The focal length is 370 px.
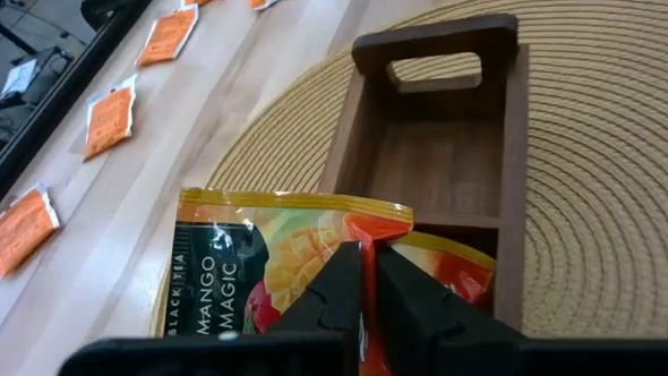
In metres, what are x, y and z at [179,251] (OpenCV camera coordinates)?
(-0.048, 0.020, 0.113)

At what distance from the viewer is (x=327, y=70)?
0.881 feet

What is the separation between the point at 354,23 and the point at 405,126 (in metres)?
0.131

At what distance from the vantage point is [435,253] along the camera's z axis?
0.120 meters

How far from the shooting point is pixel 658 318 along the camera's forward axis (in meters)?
0.128

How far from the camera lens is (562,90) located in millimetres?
189

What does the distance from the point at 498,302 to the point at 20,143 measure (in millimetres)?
477

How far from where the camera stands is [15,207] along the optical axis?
0.336 m

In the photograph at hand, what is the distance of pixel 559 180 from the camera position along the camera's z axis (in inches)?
6.54

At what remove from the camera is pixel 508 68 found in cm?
15.2

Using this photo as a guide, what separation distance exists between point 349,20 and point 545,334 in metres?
0.253

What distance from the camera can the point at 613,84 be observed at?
0.179m

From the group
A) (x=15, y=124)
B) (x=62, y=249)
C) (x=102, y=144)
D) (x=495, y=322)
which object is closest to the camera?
(x=495, y=322)

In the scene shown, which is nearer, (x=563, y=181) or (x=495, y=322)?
(x=495, y=322)

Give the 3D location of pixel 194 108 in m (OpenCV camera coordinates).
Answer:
(-0.120, -0.068, 0.317)

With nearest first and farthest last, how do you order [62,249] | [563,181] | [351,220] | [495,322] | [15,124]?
[495,322] < [351,220] < [563,181] < [62,249] < [15,124]

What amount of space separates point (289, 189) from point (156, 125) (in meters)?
0.174

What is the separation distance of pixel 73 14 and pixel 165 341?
403.0 centimetres

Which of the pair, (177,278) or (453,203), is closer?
(177,278)

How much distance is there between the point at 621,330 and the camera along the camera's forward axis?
13.1 centimetres

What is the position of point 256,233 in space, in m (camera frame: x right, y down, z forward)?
(-0.024, 0.014, 0.112)

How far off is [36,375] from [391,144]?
10.60 inches

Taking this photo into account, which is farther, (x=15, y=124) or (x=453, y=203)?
(x=15, y=124)
